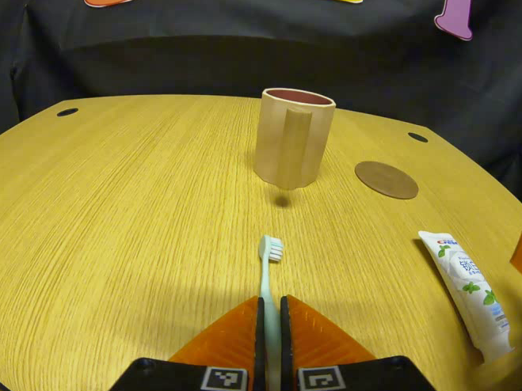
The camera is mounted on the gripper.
Is the beige cup or is the round brown coaster the farther one from the camera? The round brown coaster.
The beige cup — how wide is it in reality (millimeters)? 69 mm.
Depth of the pale toothbrush from the viewer (millimeters)? 124 mm.
How far into the scene is the wooden desktop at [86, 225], counting from the camera (millimeters)? 172 mm.
What distance separates the pale toothbrush at [272, 324] from the beige cup at [294, 138] (millimeters)? 144 mm.
